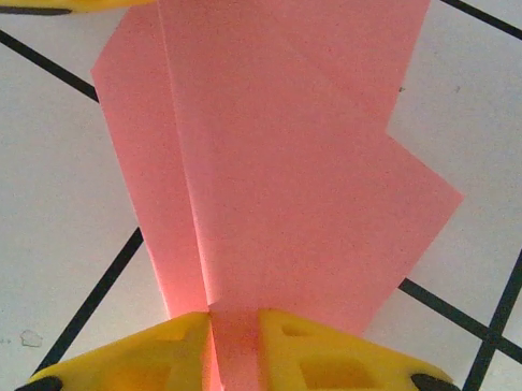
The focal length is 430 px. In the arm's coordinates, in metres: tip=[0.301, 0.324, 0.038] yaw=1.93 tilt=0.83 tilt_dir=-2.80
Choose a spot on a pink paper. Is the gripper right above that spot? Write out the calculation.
Pink paper: at (315, 212)
Where the gripper would land: (231, 334)
Offset right in the image ≈ 0.025 m
Offset up in the image ≈ 0.033 m
Image right, in the arm's axes = (cos(yaw), sin(yaw)) = (cos(1.93), sin(1.93)) = (-0.352, 0.936)
Image up, in the arm's axes = (-sin(yaw), cos(yaw)) = (-0.936, -0.352)
Move = offset right × image right + offset up × image up = 0.025 × (-0.352, 0.936) + 0.033 × (-0.936, -0.352) = (-0.040, 0.012) m
New position = tip + move = (0.301, 0.324) + (-0.040, 0.012) = (0.261, 0.336) m
Length of the move = √((-0.040)² + 0.012²) = 0.042 m
Lined up (within 0.02 m)? 0.042 ≥ 0.02, so no
